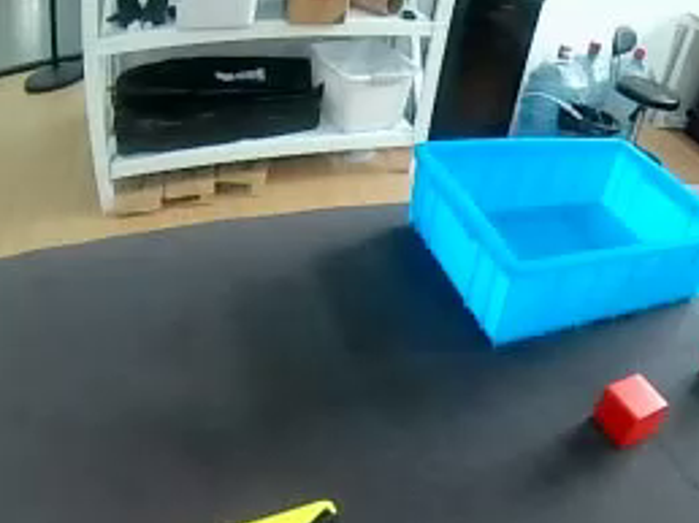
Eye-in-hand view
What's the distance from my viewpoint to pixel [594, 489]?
0.28m
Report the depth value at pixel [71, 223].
1.69m
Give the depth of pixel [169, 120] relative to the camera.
1.72m
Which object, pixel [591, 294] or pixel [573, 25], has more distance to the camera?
pixel [573, 25]
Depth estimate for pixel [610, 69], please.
2.20m
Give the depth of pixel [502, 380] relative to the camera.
0.34m
